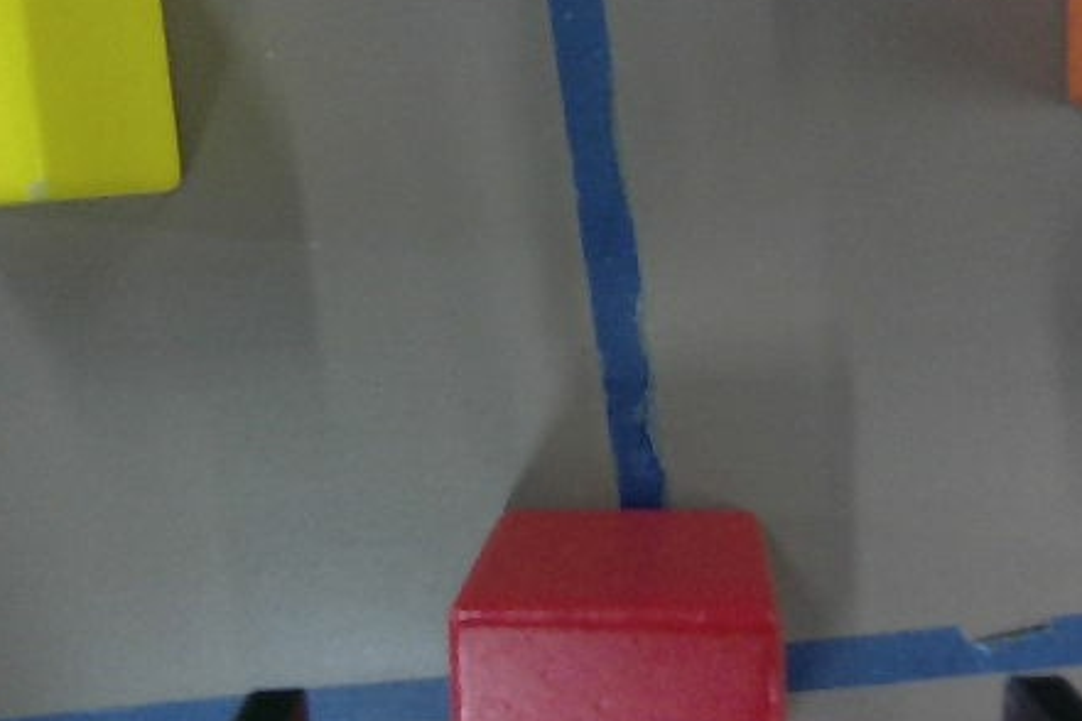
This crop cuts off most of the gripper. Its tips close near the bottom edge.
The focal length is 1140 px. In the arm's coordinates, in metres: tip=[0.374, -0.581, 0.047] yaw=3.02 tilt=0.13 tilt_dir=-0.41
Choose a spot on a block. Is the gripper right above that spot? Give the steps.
Block: pixel (617, 638)
Where the gripper would land: (651, 693)
Offset right in the picture ~ -0.005 m
Offset up in the picture ~ 0.007 m
Picture right, in the arm's axes = (cos(yaw), sin(yaw)) = (cos(3.02), sin(3.02)) = (-0.993, 0.121)
Picture up, in the arm's axes = (-sin(yaw), cos(yaw)) = (-0.121, -0.993)
Move = offset right * picture right + offset up * picture up = -0.005 * (-0.993, 0.121) + 0.007 * (-0.121, -0.993) = (0.004, -0.008) m
Goal = tip + move = (0.374, -0.581) + (0.004, -0.008) = (0.378, -0.589) m
Distance to move = sqrt(0.004**2 + (-0.008)**2) = 0.009 m
Lined up (within 0.02 m)? 0.009 < 0.02, so yes
